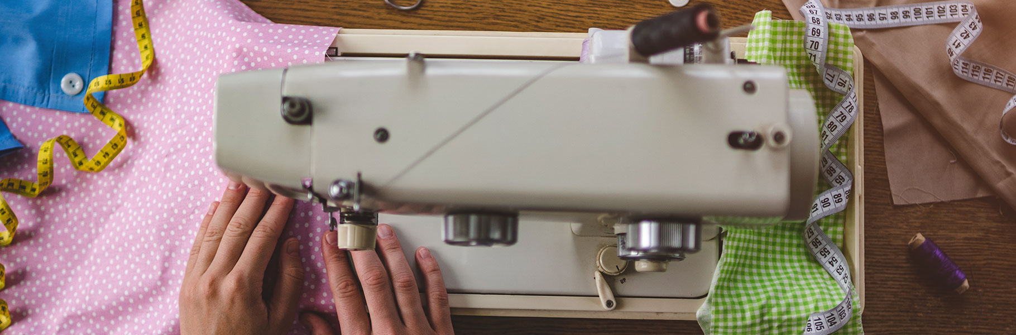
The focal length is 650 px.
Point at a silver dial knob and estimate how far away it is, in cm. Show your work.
Location: (659, 243)
Edge pixels: (618, 250), (701, 234)
Apparent size = √((701 - 618)² + (250 - 234)²) = 85 px
Physical size ≈ 4.6 cm
Distance from the camera = focal length × physical size / apparent size = 650 × 4.6 / 85 = 35.2 cm
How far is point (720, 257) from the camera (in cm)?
52.8
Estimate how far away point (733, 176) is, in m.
0.349
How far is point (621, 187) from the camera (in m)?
0.347
